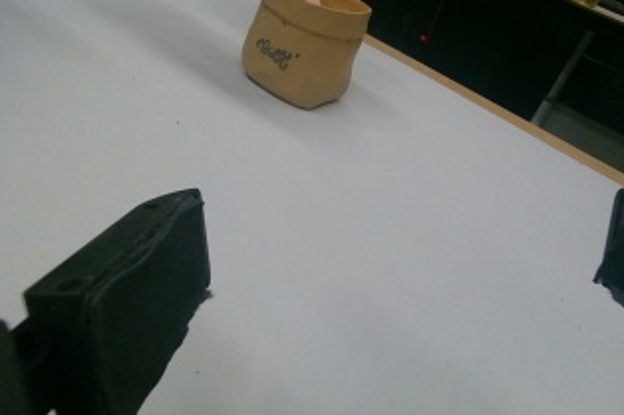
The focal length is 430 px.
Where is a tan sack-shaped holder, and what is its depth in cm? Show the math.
Pixel: (303, 44)
Edge pixels: (253, 23), (352, 59)
Size in pixels = sqrt((352 - 253)^2 + (59 - 23)^2) = 105 px
Real size: about 7.6 cm
Depth = focal length * real size / size in pixels = 430 * 7.6 / 105 = 31.1 cm
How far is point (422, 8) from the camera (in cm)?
180.3
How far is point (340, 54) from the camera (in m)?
0.310
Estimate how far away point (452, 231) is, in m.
0.258
